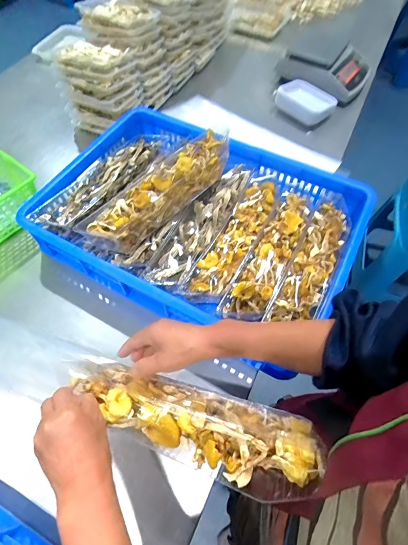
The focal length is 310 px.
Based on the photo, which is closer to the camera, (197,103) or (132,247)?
(132,247)

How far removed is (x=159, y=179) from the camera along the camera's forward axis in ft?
1.90

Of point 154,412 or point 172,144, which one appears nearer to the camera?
point 154,412

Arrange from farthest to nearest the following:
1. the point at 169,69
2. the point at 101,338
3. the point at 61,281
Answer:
the point at 169,69
the point at 61,281
the point at 101,338

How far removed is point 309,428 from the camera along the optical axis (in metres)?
0.34

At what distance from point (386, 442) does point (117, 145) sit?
29.92 inches

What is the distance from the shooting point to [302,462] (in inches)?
12.00

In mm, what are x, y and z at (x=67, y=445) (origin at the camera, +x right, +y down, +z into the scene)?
(-135, 170, 308)

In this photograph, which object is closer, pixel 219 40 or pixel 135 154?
pixel 135 154

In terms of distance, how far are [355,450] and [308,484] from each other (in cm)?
11.6

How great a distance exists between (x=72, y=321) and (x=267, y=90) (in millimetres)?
922

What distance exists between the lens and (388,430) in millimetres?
205

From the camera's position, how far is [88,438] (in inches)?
12.54

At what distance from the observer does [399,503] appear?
0.554 ft

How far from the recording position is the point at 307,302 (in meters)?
0.52

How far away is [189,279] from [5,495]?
41.8cm

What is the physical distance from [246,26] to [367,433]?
4.469 feet

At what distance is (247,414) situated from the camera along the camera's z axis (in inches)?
13.92

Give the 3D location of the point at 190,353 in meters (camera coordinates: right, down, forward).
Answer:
(-0.015, 0.095, 0.367)

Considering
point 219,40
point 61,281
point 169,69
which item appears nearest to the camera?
point 61,281

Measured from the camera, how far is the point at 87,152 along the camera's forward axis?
69.3cm

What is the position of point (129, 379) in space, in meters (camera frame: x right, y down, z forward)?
(-0.097, 0.139, 0.407)

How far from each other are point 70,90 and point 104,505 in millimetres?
853
